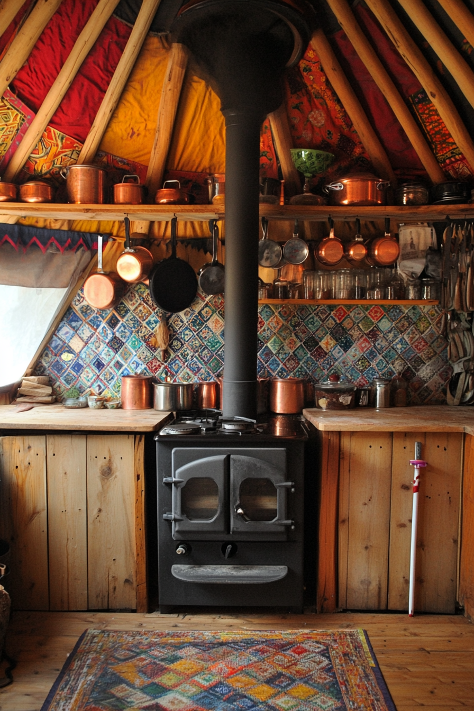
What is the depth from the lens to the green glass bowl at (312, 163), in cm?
308.0
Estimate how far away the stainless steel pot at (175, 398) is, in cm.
318.2
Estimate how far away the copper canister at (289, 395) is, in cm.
320.7
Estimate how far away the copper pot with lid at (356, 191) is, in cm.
305.7
